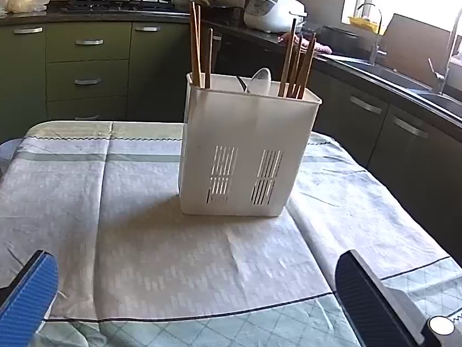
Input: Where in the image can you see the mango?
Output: This image doesn't seem to have a mango in it.
Input: What distance separates the white spoon from the camera?
Output: Close to 387 millimeters.
